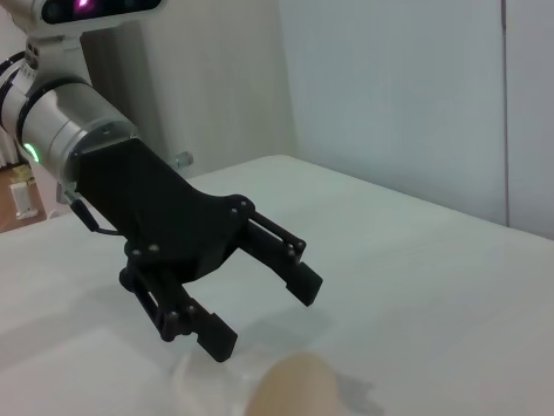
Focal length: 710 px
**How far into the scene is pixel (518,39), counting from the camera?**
67.3 cm

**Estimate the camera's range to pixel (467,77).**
74.6 cm

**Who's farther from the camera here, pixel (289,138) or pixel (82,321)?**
Pixel (289,138)

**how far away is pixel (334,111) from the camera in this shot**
98.3 cm

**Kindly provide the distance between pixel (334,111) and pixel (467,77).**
26.6 cm

